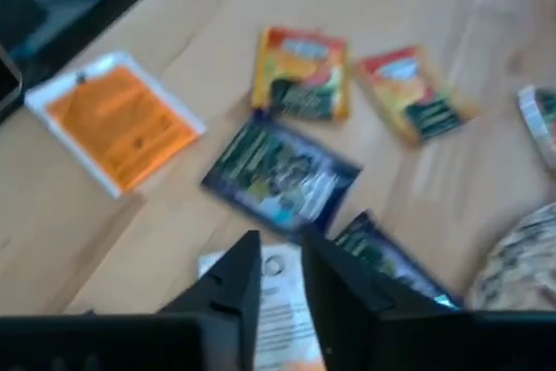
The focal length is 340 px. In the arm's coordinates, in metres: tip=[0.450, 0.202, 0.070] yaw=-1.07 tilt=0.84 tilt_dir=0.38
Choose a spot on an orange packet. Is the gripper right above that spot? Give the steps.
Orange packet: pixel (120, 123)
Where the gripper would land: (258, 285)
Offset right in the image ≈ -0.081 m
Offset up in the image ≈ 0.088 m
Image right, in the arm's axes = (cos(yaw), sin(yaw)) = (cos(-1.07), sin(-1.07)) = (0.480, -0.877)
Image up, in the arm's axes = (-sin(yaw), cos(yaw)) = (0.877, 0.480)
Move = offset right × image right + offset up × image up = -0.081 × (0.480, -0.877) + 0.088 × (0.877, 0.480) = (0.038, 0.113) m
Target = tip + move = (0.450, 0.202) + (0.038, 0.113) = (0.488, 0.315) m
Length of the move = √(0.038² + 0.113²) = 0.119 m
Lined up (within 0.02 m)? 0.119 ≥ 0.02, so no
